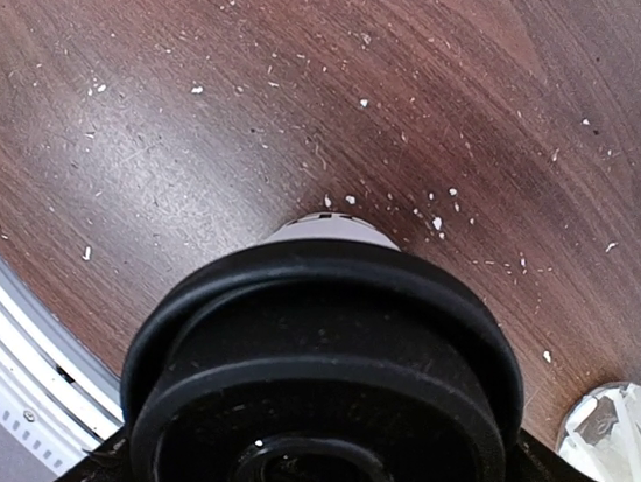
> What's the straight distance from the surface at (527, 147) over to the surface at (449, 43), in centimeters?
about 5.8 cm
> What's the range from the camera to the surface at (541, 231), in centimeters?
about 17.1 cm
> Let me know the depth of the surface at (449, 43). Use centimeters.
about 15.0 cm
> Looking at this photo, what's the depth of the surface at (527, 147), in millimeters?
about 161 mm
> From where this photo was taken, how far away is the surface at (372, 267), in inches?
about 2.5 in
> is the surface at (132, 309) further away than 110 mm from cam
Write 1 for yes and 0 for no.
1
